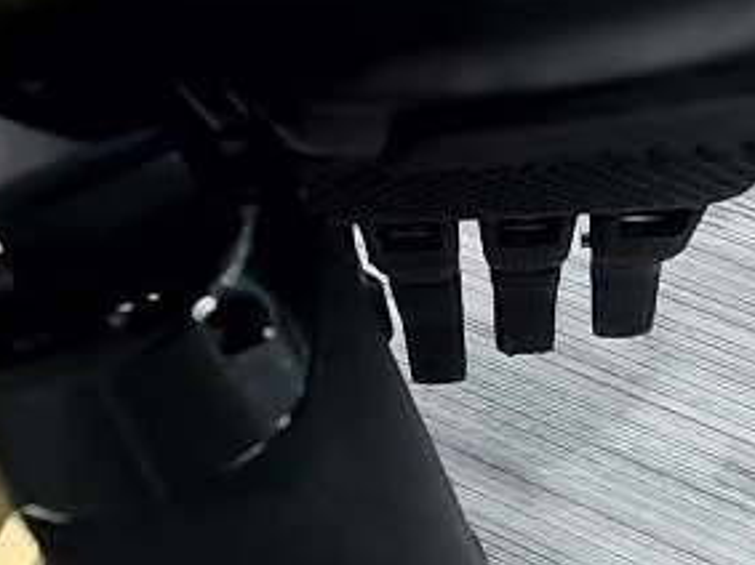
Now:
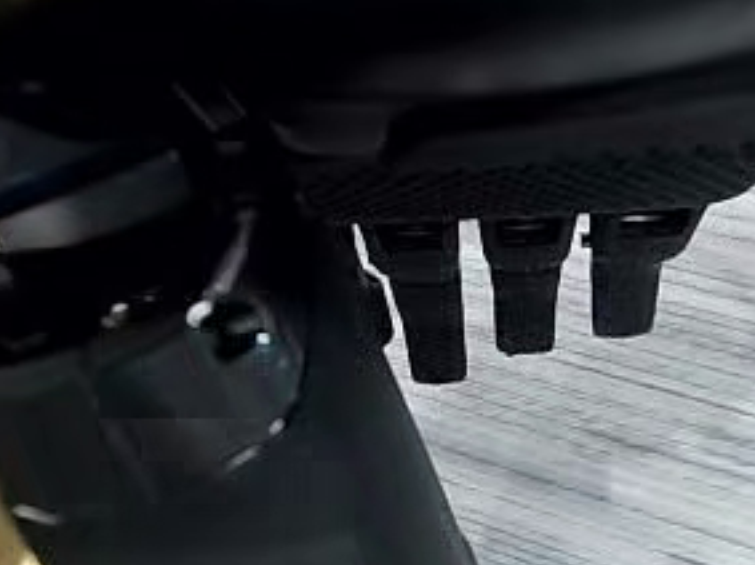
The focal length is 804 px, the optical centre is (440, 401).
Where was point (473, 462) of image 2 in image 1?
[483, 466]
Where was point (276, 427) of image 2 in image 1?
on the gripper
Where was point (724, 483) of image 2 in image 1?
[734, 518]
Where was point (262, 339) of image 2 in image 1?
on the gripper
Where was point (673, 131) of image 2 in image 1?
on the gripper
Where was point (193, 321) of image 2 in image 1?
on the gripper
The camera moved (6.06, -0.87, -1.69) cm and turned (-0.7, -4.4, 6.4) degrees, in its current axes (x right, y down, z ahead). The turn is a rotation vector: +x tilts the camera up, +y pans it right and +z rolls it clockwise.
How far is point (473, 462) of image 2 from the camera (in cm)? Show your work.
In image 1: (483, 466)
Lens distortion: small
Corrected for the turn = (483, 466) rotated by (0.7, 4.4, -6.4) degrees = (552, 448)
Shift in x = 552 - 473 = 79 px
Pixels from centre = 552 - 440 = 112 px
Depth = (focal length × move right - pixels from centre × move ahead) / shift = (804 × 6.06 - 112 × (-1.69)) / 79 = (4872.24 - (-189.28)) / 79 = 5061.52 / 79 = 64.1 cm
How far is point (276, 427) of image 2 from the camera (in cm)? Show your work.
In image 1: it moves with the camera, so can't triangulate
Depth by eye ≈ 5.9 cm
